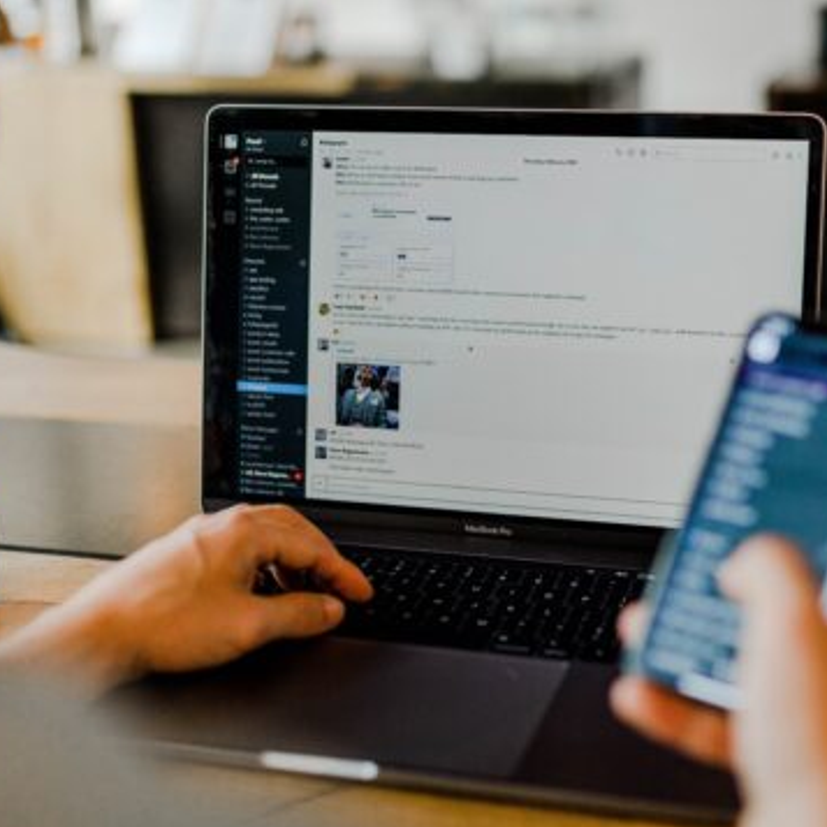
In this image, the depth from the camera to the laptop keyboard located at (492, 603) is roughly 87.4 cm.
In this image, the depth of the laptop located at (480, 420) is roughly 93.2 cm.
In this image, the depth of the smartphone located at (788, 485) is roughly 68.7 cm.
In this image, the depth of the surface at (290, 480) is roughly 95.0 cm.
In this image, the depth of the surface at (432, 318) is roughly 93.5 cm.
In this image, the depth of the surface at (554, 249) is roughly 92.3 cm.
